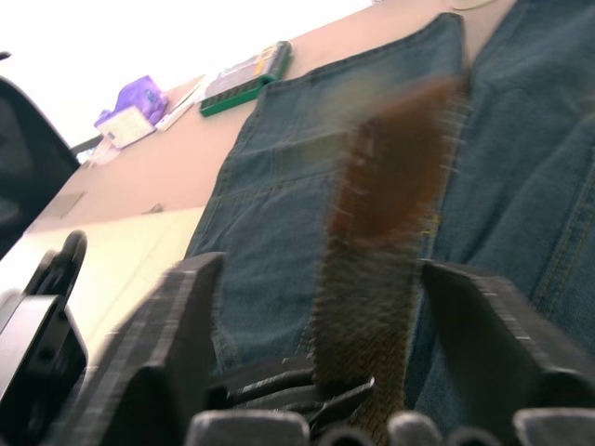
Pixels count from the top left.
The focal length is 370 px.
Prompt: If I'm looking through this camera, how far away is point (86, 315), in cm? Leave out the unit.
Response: 37.7

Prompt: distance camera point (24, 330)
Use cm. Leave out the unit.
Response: 9.8

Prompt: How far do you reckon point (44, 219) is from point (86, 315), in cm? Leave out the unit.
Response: 36.7

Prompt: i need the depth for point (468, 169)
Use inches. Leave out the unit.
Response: 9.9

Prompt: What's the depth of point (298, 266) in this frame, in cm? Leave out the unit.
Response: 28.1

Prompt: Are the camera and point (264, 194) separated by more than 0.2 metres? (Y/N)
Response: Y

